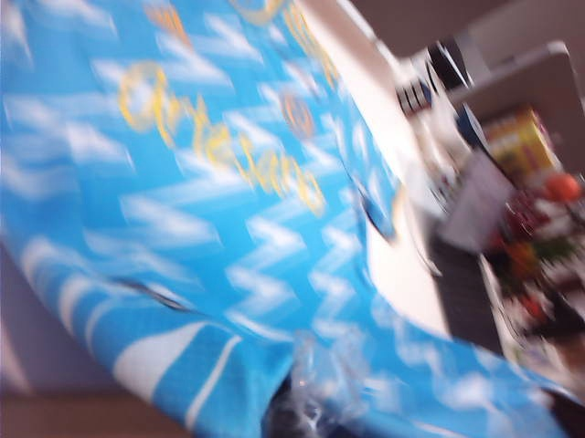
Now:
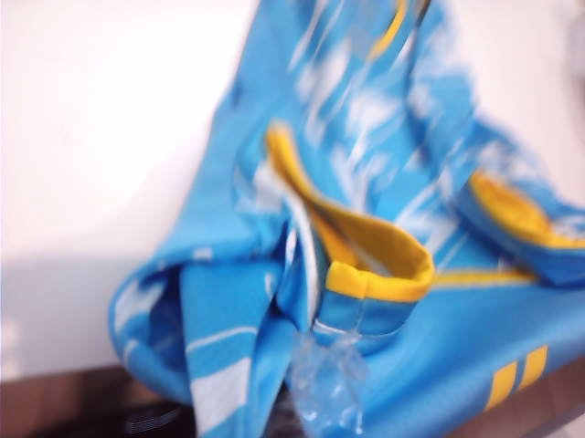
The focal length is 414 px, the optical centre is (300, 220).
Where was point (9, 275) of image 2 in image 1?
out of view
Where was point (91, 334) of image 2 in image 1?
out of view
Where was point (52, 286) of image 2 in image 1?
out of view
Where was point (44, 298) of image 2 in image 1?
out of view
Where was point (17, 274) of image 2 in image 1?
out of view
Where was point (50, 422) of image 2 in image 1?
out of view
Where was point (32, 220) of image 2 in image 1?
out of view
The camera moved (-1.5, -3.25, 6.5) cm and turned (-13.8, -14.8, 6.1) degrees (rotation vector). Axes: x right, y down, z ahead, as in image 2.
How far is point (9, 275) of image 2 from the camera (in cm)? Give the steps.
In image 1: out of view, so can't triangulate
Depth by eye: about 18.1 cm
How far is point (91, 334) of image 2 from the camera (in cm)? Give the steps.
In image 1: out of view, so can't triangulate
Depth by eye: about 19.5 cm
